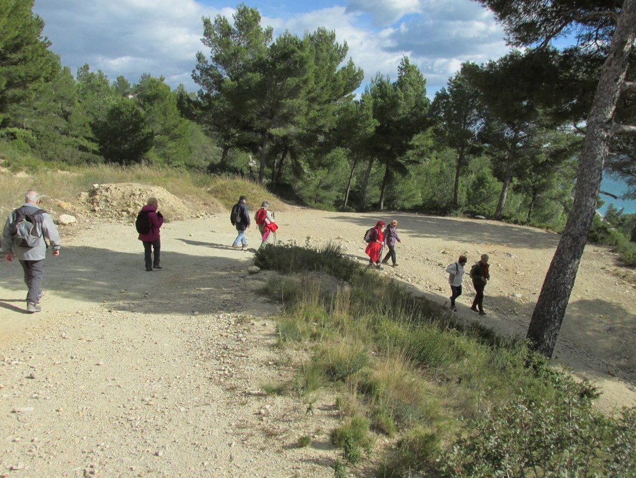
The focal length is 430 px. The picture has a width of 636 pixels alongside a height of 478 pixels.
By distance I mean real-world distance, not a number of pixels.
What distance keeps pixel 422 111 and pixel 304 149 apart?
7.43m

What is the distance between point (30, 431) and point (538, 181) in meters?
35.2

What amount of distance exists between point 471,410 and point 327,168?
26.8m

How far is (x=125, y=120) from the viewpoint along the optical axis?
96.9 feet

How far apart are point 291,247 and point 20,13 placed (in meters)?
23.8

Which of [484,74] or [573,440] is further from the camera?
[484,74]

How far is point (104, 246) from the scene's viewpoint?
33.2 ft

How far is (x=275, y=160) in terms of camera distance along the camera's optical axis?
2867cm

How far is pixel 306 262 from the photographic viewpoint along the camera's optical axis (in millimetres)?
8914

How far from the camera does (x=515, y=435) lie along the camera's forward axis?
3.06m

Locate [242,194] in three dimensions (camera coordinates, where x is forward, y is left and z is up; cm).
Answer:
(1927, 341, 202)

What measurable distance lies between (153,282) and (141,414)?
4328 millimetres

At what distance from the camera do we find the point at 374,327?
19.4 feet

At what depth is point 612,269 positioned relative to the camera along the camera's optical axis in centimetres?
1382

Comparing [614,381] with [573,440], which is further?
[614,381]

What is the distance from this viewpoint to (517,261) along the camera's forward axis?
1409 centimetres

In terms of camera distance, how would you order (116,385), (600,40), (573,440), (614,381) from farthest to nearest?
1. (600,40)
2. (614,381)
3. (116,385)
4. (573,440)

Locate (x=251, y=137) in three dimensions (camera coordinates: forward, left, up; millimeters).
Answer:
(24000, 3724, 5734)

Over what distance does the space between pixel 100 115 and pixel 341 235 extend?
3069cm

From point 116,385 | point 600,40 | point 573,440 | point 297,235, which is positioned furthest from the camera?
point 297,235

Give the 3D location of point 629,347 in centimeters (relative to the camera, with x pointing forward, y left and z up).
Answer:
(941, -688, -239)

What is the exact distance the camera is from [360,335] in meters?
5.53

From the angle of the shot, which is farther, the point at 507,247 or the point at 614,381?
the point at 507,247
